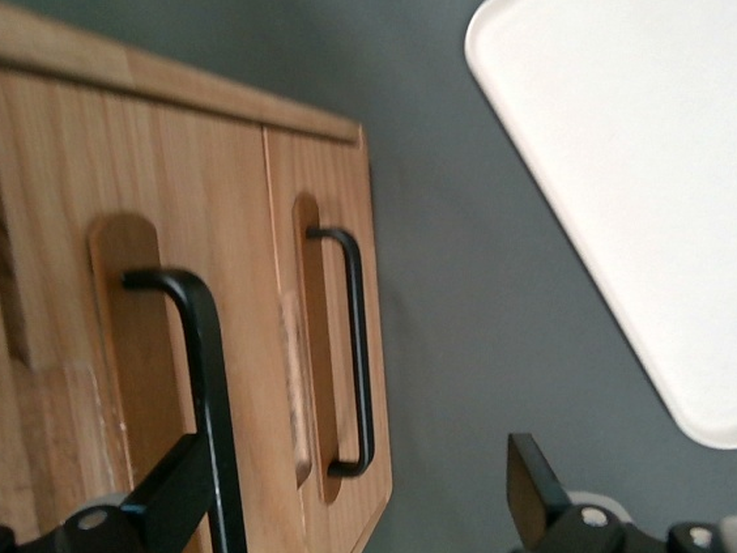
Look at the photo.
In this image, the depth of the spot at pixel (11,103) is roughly 157 mm.
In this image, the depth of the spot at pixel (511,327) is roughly 423 mm.
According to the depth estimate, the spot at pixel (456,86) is 405 mm from the camera.
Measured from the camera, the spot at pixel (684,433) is 388 mm away.
